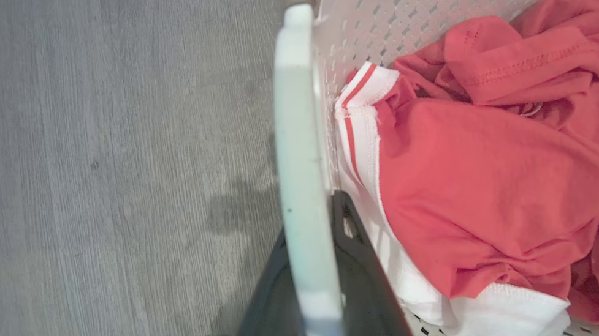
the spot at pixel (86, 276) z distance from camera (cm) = 39.0
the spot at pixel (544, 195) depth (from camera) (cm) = 14.8
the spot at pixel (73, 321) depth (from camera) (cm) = 39.2
